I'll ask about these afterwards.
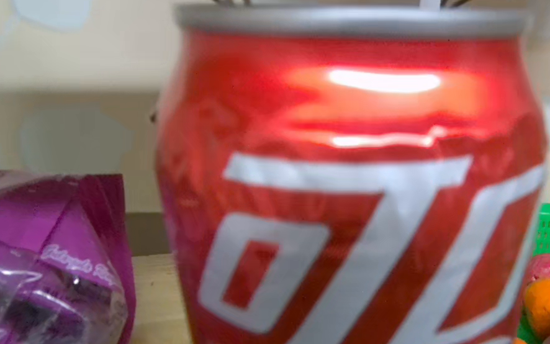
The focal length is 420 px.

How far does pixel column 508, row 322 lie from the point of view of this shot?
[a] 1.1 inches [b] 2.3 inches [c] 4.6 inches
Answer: b
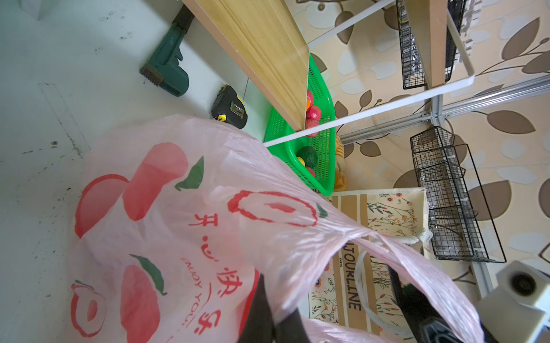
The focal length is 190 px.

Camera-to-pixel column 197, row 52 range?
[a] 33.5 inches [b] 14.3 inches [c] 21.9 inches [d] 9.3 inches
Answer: b
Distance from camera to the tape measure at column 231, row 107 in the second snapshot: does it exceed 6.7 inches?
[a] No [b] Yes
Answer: b
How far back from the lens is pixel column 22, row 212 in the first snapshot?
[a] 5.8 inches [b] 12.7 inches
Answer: a
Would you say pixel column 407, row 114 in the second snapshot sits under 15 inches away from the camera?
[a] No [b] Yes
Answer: a
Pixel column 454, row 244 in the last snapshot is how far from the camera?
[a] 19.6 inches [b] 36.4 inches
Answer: a
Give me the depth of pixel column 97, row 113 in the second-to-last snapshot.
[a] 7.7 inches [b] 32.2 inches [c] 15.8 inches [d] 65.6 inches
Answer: c
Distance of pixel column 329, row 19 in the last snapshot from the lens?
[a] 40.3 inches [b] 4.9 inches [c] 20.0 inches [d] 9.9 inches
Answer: c
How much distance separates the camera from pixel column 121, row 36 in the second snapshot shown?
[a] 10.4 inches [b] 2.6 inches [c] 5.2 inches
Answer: a
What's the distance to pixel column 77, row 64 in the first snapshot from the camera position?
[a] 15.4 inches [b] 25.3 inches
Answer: a
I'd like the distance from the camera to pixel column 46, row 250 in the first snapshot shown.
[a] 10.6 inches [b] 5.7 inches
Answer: b
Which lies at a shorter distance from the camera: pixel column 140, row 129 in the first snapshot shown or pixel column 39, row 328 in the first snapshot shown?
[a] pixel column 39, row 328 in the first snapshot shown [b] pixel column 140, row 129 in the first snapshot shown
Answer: a
